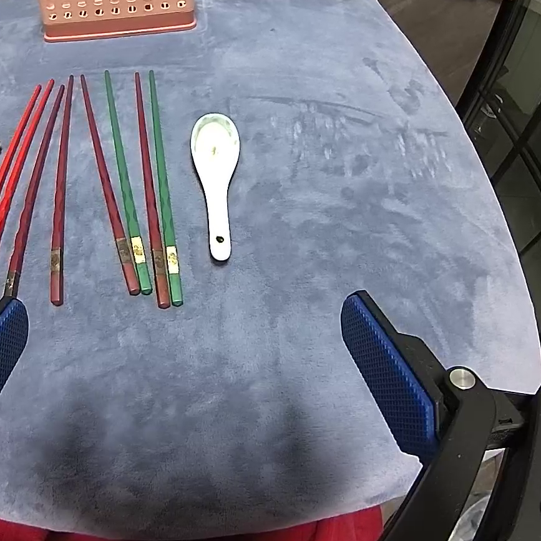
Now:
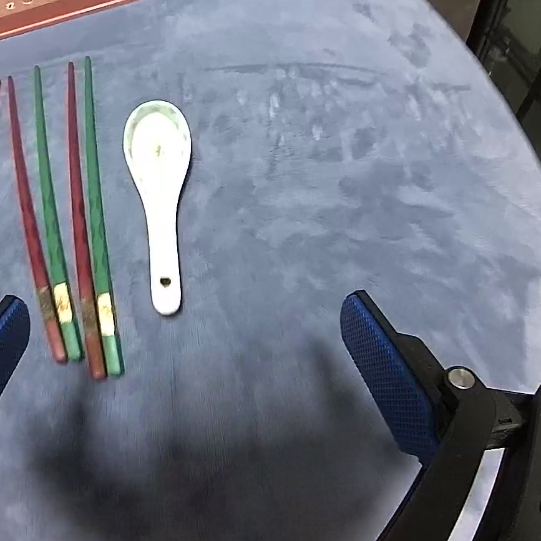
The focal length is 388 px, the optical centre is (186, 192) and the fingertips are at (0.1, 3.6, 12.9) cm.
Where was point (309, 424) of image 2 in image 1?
[315, 349]
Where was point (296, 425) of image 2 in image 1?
[305, 349]
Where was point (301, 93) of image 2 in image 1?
[318, 124]
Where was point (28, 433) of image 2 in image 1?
[99, 348]
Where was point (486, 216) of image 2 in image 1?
[447, 227]
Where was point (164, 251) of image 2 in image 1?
[219, 219]
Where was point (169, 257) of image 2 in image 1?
[223, 224]
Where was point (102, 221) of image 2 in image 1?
[168, 196]
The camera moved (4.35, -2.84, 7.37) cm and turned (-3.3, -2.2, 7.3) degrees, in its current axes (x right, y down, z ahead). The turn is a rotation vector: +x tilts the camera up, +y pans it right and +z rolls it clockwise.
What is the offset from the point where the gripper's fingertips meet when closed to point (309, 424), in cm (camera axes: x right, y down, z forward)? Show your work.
Same point in image 1: (315, 349)
Lens distortion: too large to triangulate
Depth by eye ≈ 14.0 cm
Right of the camera ≈ 5.3 cm
Down from the camera ≈ 10.0 cm
Offset = (right, down, depth) - fingertips = (5.3, 10.0, 14.0) - (0.1, 3.6, 12.9) = (5.2, 6.4, 1.1) cm
Would closing now pinch that exact spot? no
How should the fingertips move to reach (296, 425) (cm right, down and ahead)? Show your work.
Same point in image 1: (305, 349)
Lens distortion: too large to triangulate
Depth by eye ≈ 14.0 cm
Right of the camera ≈ 4.7 cm
Down from the camera ≈ 10.1 cm
Offset = (right, down, depth) - fingertips = (4.7, 10.1, 14.0) - (0.1, 3.6, 12.9) = (4.6, 6.5, 1.1) cm
Would closing now pinch that exact spot? no
